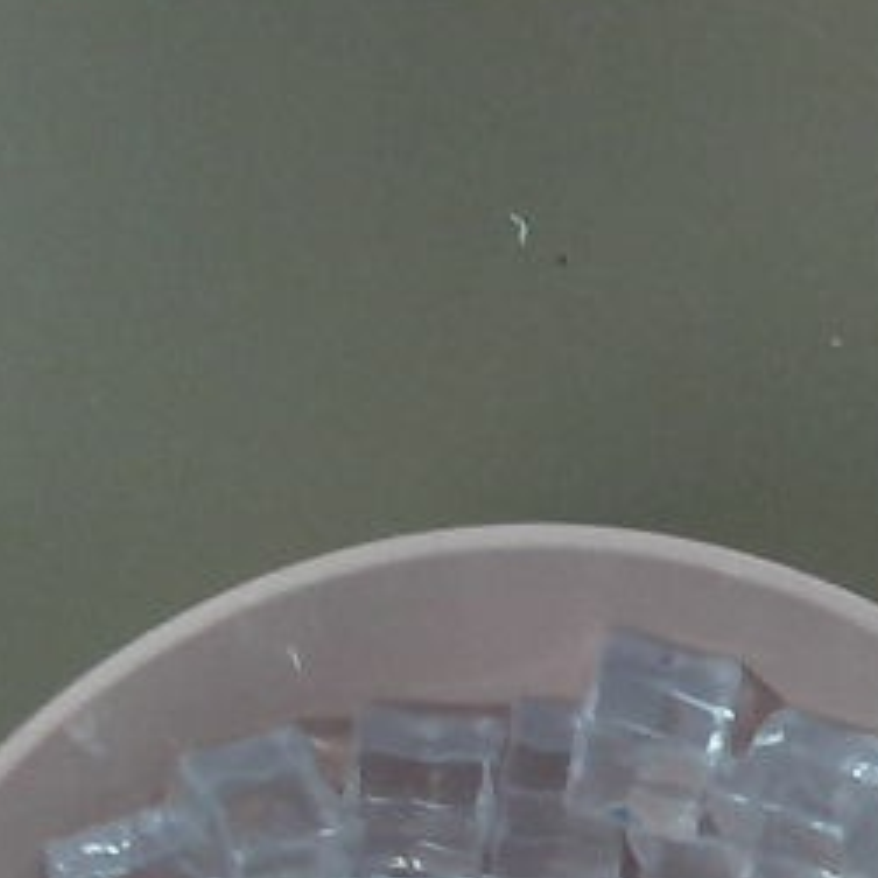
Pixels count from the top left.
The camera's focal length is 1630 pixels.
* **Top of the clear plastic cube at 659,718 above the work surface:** 6.9 cm
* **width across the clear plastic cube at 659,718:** 2.3 cm
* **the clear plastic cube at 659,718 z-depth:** 24.7 cm
